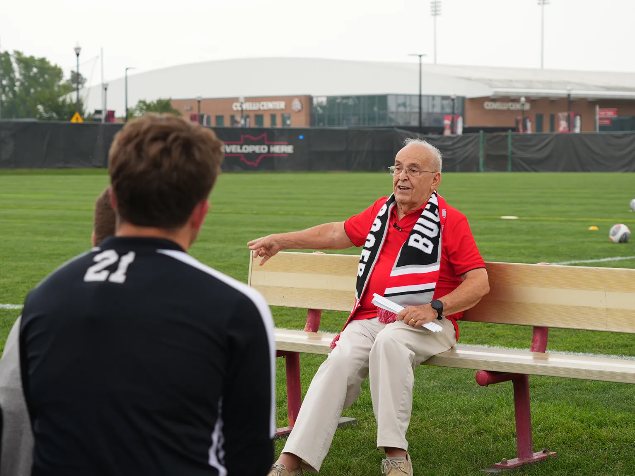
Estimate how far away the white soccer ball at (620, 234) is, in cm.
1267.2
